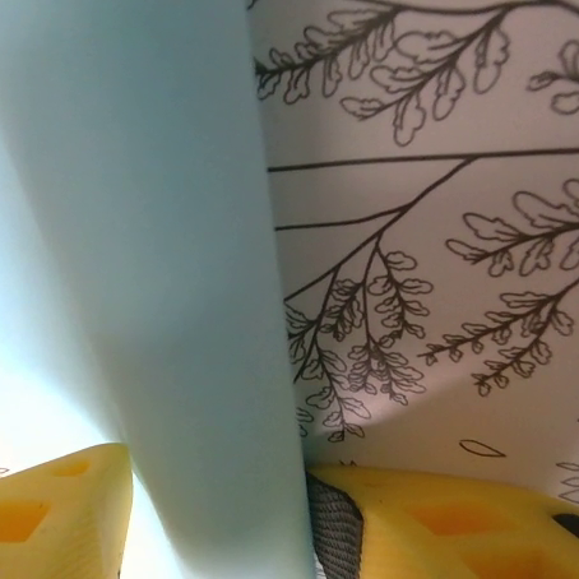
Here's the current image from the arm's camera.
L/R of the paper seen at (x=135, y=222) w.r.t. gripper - Left
